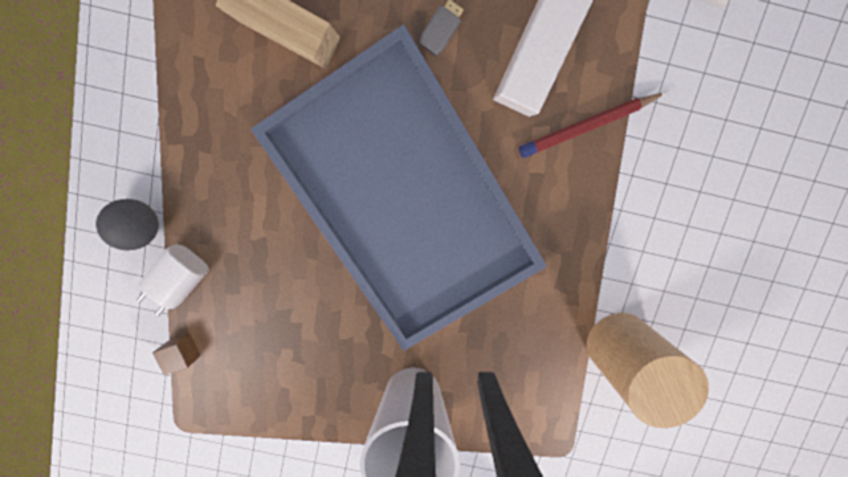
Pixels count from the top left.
In gripper-forward terms, how far away is the charger at column 172, row 277 from the tips?
A) 13.5 cm
B) 20.8 cm

B)

Given the gripper's current pointing direction, how far ahead of the fingertips is the cylinder?
A) 15.1 cm
B) 3.2 cm
C) 7.0 cm
D) 32.5 cm

A)

For the TCP to reach the tray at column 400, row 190, what translation is needed in the TCP frame?
A) 3.1 cm right, then 3.9 cm down, then 23.3 cm forward
B) 3.1 cm left, then 3.9 cm down, then 23.3 cm forward
C) 3.1 cm right, then 3.9 cm up, then 23.3 cm forward
D) 3.1 cm left, then 3.9 cm up, then 23.3 cm forward

D)

